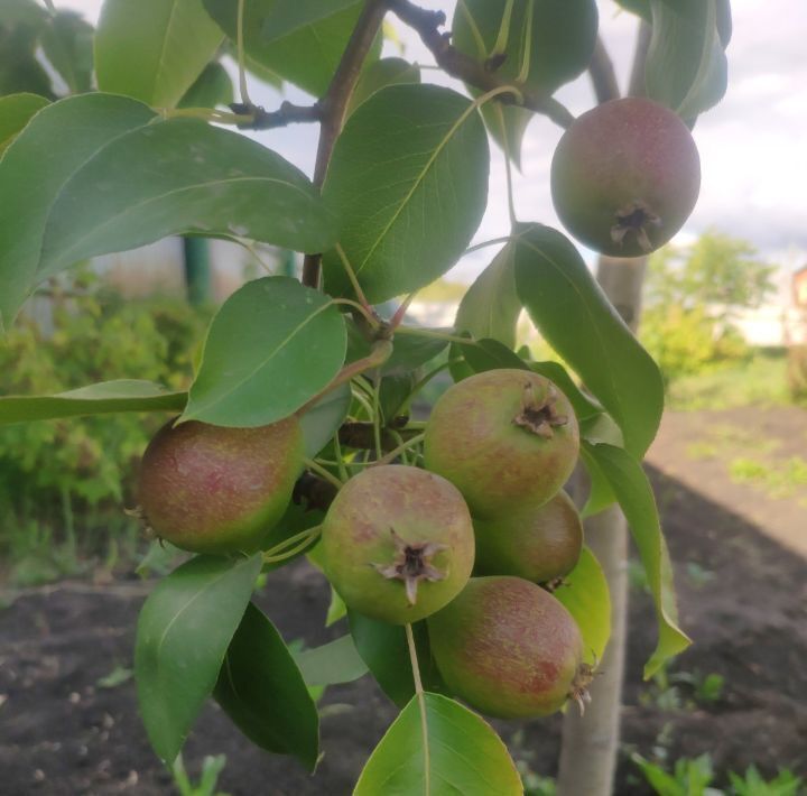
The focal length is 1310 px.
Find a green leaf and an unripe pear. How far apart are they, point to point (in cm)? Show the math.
Green leaf: pixel (183, 195), depth ≈ 34.0 cm
Unripe pear: pixel (219, 483), depth ≈ 34.6 cm
Offset across the image ≈ 7.6 cm
Depth offset = 34.6 − 34.0 = 0.6 cm
Straight-line distance = √(offset across the image² + depth offset²) = √(7.6² + 0.6²) = 7.6 cm
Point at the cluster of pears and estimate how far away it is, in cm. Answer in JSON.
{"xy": [419, 531], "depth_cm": 33.1}
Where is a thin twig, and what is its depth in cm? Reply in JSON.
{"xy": [352, 371], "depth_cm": 36.9}
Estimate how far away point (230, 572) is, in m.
0.361
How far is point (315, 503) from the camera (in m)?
0.398
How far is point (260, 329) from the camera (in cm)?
34.3
